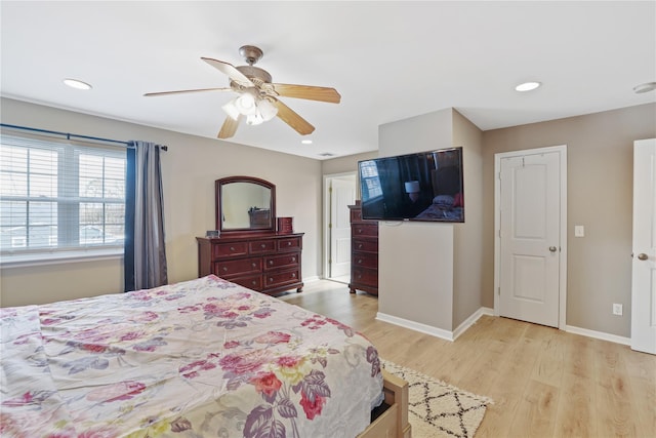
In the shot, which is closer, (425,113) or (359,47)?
(359,47)

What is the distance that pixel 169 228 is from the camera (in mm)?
3668

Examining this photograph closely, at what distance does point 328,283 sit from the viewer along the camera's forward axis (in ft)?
17.6

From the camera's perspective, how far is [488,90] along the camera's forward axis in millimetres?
2488

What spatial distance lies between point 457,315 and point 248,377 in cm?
265

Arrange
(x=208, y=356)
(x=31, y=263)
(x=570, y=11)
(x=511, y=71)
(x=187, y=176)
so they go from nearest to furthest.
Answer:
(x=208, y=356), (x=570, y=11), (x=511, y=71), (x=31, y=263), (x=187, y=176)

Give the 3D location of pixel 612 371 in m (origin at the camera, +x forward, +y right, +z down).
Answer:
(2.33, 2.33, 1.25)

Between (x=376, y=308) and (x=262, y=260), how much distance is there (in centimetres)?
178

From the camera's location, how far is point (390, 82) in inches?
92.2

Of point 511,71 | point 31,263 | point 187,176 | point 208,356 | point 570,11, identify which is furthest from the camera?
point 187,176

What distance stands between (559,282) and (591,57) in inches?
92.7

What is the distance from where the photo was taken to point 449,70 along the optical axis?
7.03 ft

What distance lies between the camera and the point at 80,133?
303 cm

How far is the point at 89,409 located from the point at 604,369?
3451mm

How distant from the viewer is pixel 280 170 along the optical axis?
497 centimetres

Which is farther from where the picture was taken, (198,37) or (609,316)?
(609,316)

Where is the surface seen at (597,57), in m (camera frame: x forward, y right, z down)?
(1.95, 1.85, -1.10)

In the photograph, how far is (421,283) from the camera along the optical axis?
3.15 metres

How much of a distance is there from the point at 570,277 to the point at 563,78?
2.15 meters

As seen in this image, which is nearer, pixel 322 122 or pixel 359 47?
pixel 359 47

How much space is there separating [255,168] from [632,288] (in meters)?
4.74

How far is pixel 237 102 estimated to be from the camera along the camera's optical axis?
1.80 metres

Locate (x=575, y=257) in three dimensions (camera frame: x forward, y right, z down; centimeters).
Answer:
(313, 272, 43)
